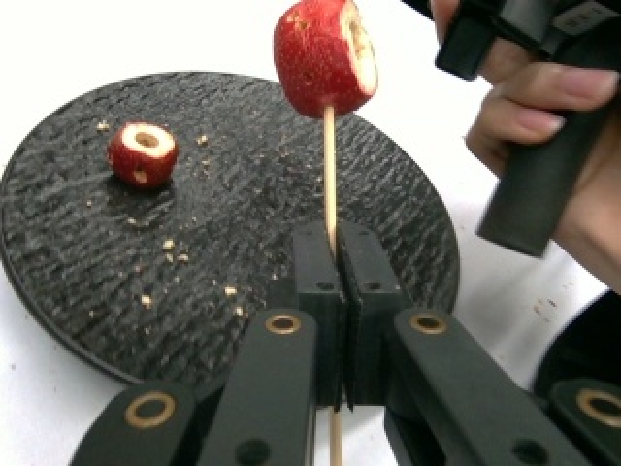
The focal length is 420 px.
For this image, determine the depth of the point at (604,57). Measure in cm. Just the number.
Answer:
14
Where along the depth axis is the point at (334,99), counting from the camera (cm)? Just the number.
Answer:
9
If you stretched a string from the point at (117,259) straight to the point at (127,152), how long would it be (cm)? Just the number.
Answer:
5
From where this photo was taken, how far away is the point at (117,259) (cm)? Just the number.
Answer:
16
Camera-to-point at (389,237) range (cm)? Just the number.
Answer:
22
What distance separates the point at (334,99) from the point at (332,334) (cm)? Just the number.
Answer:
5
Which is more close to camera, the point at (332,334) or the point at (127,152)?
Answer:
point at (332,334)
